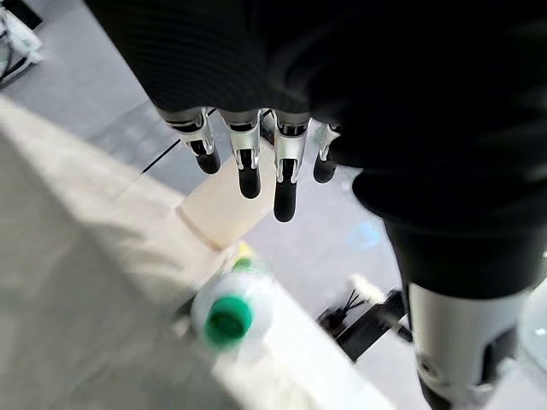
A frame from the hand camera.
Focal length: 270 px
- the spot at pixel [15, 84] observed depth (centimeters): 62.5
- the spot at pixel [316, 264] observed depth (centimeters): 60.6
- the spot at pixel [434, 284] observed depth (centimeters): 7.9
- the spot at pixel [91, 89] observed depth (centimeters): 63.5
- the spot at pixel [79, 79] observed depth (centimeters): 63.6
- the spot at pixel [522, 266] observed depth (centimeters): 6.4
